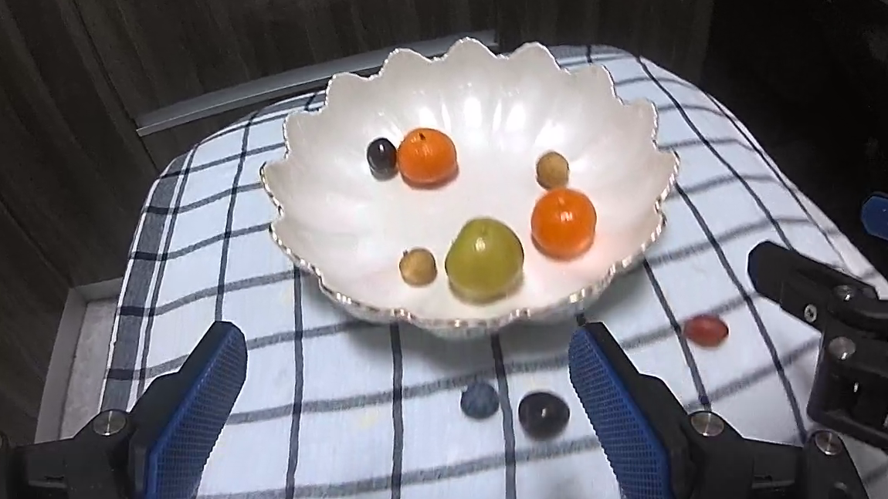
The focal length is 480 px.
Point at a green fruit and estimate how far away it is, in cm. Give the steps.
Location: (483, 259)
Endpoints: (484, 217), (484, 305)
Span in pixels = 305 − 217 = 88 px
Physical span ≈ 5.4 cm
Distance from the camera = focal length × physical span ÷ span in pixels = 480 × 5.4 ÷ 88 = 29.5 cm
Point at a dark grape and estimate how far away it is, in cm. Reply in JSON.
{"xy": [381, 156], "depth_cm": 37.6}
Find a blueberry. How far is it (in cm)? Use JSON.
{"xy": [478, 399], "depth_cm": 24.4}
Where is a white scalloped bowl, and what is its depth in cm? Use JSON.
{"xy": [335, 217], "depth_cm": 35.3}
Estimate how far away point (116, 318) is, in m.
0.313
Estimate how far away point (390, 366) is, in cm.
27.7
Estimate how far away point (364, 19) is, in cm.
63.6
